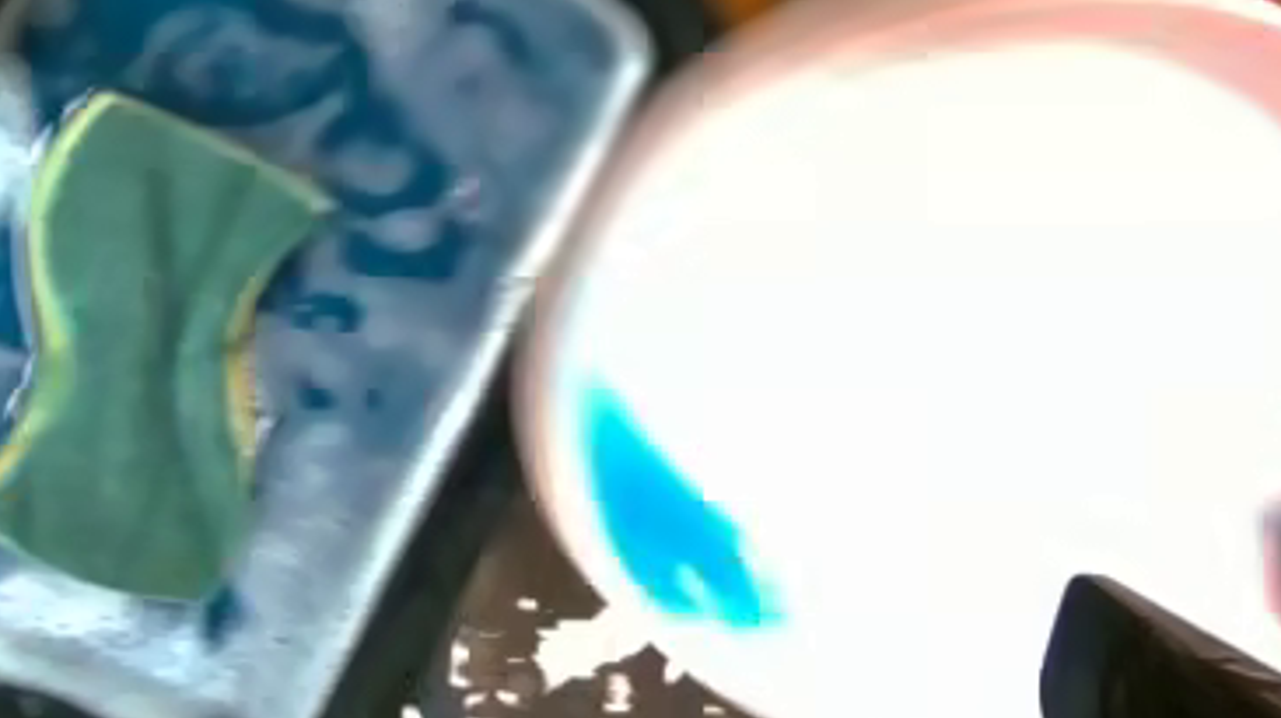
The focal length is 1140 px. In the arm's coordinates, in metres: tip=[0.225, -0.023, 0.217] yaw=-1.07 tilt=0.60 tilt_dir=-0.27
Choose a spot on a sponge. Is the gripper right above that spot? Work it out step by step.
Sponge: at (138, 337)
Going straight down, the gripper lands at: (116, 336)
Error right in the image ≈ 0.005 m
Error up in the image ≈ -0.001 m
Image right, in the arm's axes = (cos(yaw), sin(yaw)) = (cos(-1.07), sin(-1.07)) = (0.480, -0.877)
Image up, in the arm's axes = (-sin(yaw), cos(yaw)) = (0.877, 0.480)
Move = error right * image right + error up * image up = 0.005 * (0.480, -0.877) + (-0.001) * (0.877, 0.480) = (0.002, -0.005) m
New position = tip + move = (0.225, -0.023) + (0.002, -0.005) = (0.227, -0.028) m
Length of the move = sqrt(0.002^2 + (-0.005)^2) = 0.005 m
Lined up (within 0.02 m)? 0.005 < 0.02, so yes
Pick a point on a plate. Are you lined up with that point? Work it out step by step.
Plate: at (1041, 306)
Going straight down, the gripper lands at: (116, 336)
Error right in the image ≈ 0.171 m
Error up in the image ≈ 0.014 m
Image right, in the arm's axes = (cos(yaw), sin(yaw)) = (cos(-1.07), sin(-1.07)) = (0.480, -0.877)
Image up, in the arm's axes = (-sin(yaw), cos(yaw)) = (0.877, 0.480)
Move = error right * image right + error up * image up = 0.171 * (0.480, -0.877) + 0.014 * (0.877, 0.480) = (0.094, -0.143) m
New position = tip + move = (0.225, -0.023) + (0.094, -0.143) = (0.319, -0.166) m
Length of the move = sqrt(0.094^2 + (-0.143)^2) = 0.171 m
Lined up (within 0.02 m)? 0.171 >= 0.02, so no
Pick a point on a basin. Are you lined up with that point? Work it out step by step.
Basin: at (407, 22)
Going straight down, the gripper lands at: (116, 336)
Error right in the image ≈ 0.085 m
Error up in the image ≈ 0.086 m
Image right, in the arm's axes = (cos(yaw), sin(yaw)) = (cos(-1.07), sin(-1.07)) = (0.480, -0.877)
Image up, in the arm's axes = (-sin(yaw), cos(yaw)) = (0.877, 0.480)
Move = error right * image right + error up * image up = 0.085 * (0.480, -0.877) + 0.086 * (0.877, 0.480) = (0.116, -0.033) m
New position = tip + move = (0.225, -0.023) + (0.116, -0.033) = (0.341, -0.056) m
Length of the move = sqrt(0.116^2 + (-0.033)^2) = 0.121 m
Lined up (within 0.02 m)? 0.121 >= 0.02, so no
